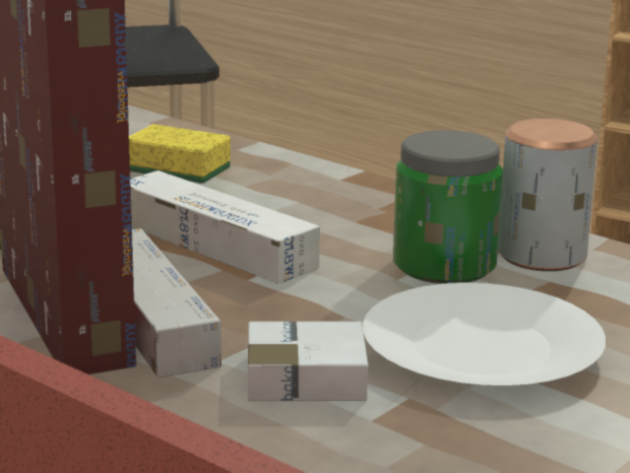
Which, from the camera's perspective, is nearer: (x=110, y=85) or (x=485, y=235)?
(x=110, y=85)

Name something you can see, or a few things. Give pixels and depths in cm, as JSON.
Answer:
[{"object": "jar", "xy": [447, 206], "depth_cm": 112.7}]

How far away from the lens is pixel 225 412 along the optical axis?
3.122ft

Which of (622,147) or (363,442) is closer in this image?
(363,442)

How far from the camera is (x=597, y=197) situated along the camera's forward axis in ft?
8.497

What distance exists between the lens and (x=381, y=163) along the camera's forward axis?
3.878m

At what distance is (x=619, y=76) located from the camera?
256.3cm

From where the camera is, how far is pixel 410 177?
1.135 meters

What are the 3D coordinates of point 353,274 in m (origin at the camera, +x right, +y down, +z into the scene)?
(0.031, 0.031, 1.173)

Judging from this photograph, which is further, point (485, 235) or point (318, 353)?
point (485, 235)

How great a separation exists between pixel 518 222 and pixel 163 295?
31.0cm

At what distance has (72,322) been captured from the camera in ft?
3.215

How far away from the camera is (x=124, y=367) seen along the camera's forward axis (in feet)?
3.304

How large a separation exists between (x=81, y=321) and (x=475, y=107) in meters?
3.493

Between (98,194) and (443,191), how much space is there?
294 millimetres

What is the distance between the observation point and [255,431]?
929 mm

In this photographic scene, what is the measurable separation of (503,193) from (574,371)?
24.4cm

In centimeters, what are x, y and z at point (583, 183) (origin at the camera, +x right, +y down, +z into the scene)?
(21.4, -4.2, 116.2)
